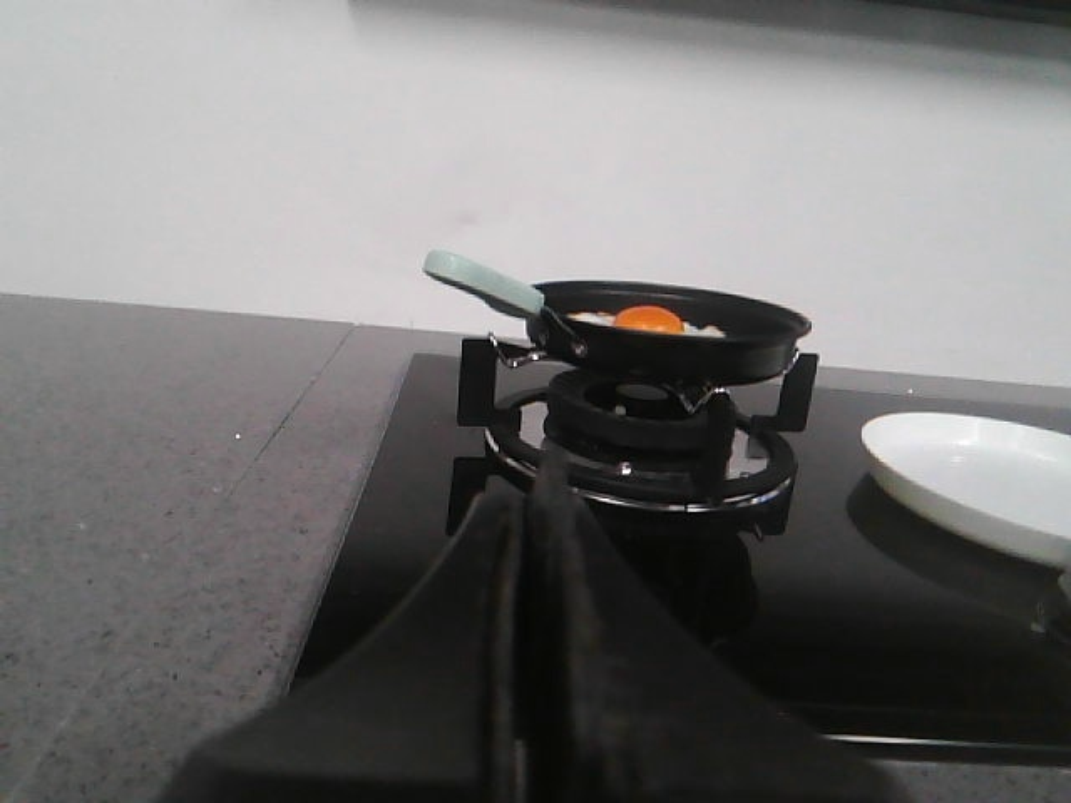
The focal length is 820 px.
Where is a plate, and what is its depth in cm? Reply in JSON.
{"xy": [988, 477], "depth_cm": 49.3}
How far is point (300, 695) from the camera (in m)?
0.061
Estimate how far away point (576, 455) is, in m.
0.438
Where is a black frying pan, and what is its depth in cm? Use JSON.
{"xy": [757, 350], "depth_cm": 40.2}
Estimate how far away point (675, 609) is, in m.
0.323
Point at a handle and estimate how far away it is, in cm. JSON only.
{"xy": [499, 291], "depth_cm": 37.3}
